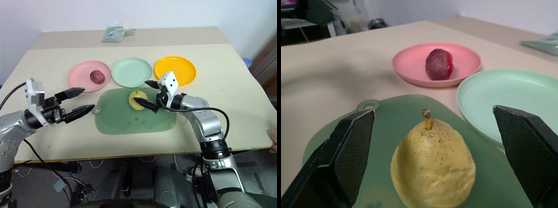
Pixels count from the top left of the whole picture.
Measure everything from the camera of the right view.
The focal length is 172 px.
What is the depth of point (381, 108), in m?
0.280
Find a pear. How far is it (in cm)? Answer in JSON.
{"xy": [432, 157], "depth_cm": 11.6}
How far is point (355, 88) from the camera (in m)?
0.337
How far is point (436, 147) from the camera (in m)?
0.118
